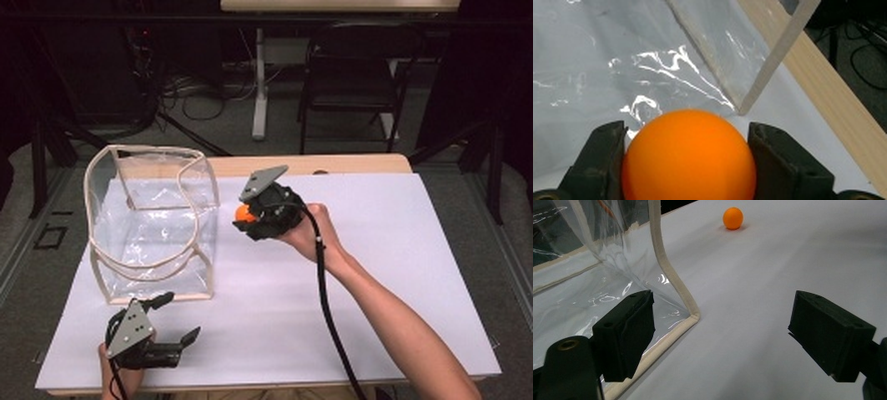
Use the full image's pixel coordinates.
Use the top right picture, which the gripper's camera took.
The bag at (570, 41) vs the orange ball at (688, 175): how much deeper into the scene is the first, in inches?
around 9.2 inches
What is the distance between pixel (601, 100) and pixel (623, 43), measured point to point, in inches?
around 3.1 inches
How much distance separates the camera from pixel (583, 167), in inches?
around 2.8 inches
If you stretched a string from the orange ball at (688, 175) straight to the bag at (570, 41), how long would it be, in inches?
around 11.1 inches
Which is the far one, pixel (623, 43) or pixel (825, 100)?
pixel (825, 100)
how far between pixel (654, 174) and pixel (601, 84)
[inches]
around 9.4 inches
